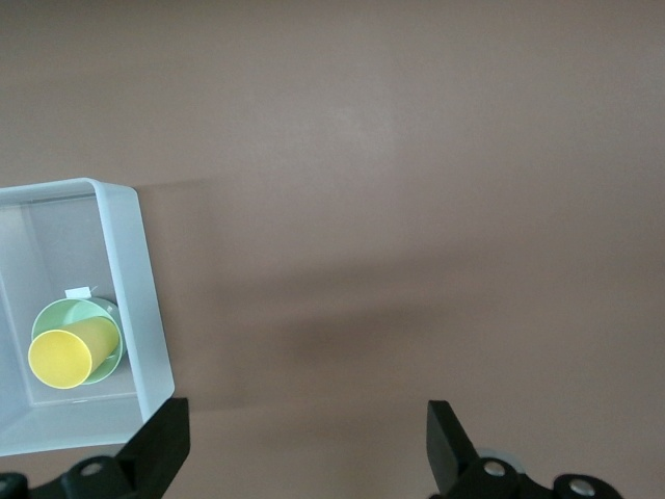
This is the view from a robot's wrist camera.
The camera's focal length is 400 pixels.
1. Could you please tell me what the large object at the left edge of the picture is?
A pale blue plastic bin.
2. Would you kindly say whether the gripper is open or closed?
The gripper is open, with its two black fingers spread well apart.
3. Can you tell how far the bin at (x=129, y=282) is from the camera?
That's 491 millimeters.
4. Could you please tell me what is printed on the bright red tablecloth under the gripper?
There is no red tablecloth in view; the surface is a plain brownish-beige.
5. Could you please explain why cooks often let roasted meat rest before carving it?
Resting helps the meat keep more of its juices when it is sliced.
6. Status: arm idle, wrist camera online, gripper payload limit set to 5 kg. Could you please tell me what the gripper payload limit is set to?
5 kg.
